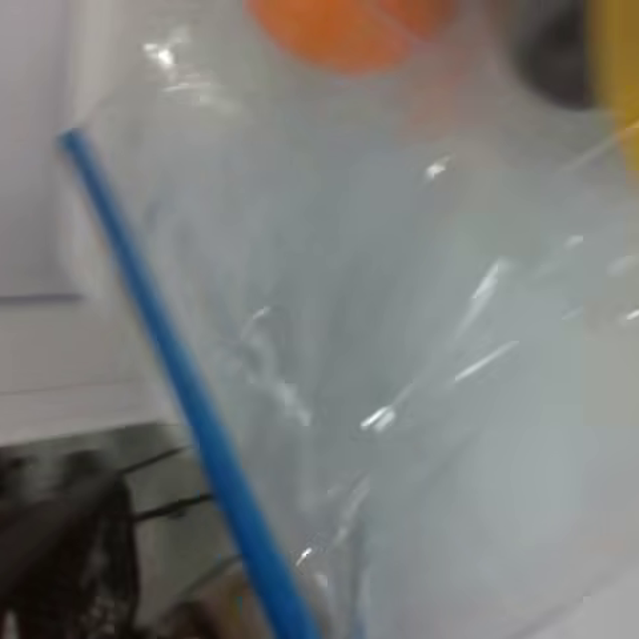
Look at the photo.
L/R offset to the bag located at x=453, y=334 from the tips in millimeters? Roughly is fine. Use signs: + is right.
+14
How far ahead, along the approach direction, is the bag located at x=453, y=334 from the gripper fingers in millimeters? Roughly is fine.
213
